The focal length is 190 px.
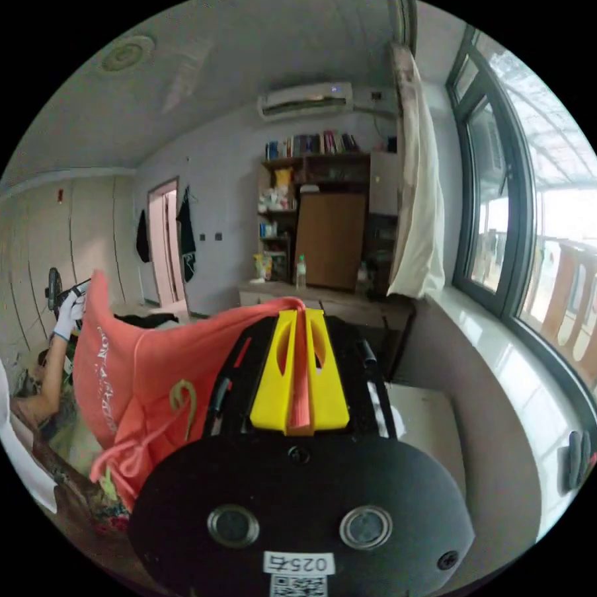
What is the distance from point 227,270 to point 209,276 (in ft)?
1.138

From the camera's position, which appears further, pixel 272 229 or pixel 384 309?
pixel 272 229

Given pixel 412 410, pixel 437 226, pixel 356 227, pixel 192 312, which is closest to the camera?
pixel 412 410

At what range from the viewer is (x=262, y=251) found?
178.3 centimetres

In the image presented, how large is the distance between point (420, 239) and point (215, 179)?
224.2cm

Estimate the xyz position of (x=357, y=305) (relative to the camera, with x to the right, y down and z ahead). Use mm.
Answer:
(405, 43, 1243)

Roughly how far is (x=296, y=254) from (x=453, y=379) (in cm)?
134.7

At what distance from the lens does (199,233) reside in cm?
220.1

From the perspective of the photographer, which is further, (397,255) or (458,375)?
(397,255)

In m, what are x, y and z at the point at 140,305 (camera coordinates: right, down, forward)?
(-3.279, 0.085, 3.064)

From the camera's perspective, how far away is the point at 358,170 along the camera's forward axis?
1.318 m

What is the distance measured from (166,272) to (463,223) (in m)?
4.218

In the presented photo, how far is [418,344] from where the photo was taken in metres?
0.960

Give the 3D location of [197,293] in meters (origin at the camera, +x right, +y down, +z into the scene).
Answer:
(-1.505, -0.083, 2.551)

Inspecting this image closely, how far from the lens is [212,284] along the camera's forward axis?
2.387 meters

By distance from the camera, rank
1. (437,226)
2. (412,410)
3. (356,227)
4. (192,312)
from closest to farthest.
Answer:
(412,410) < (437,226) < (356,227) < (192,312)

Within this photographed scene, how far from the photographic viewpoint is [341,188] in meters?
1.379

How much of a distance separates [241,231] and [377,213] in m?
1.432

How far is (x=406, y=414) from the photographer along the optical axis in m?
0.434

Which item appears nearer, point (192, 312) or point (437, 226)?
point (437, 226)

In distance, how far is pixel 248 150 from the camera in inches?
64.97

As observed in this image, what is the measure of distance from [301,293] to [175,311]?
2746 millimetres

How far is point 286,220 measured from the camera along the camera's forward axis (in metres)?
1.685
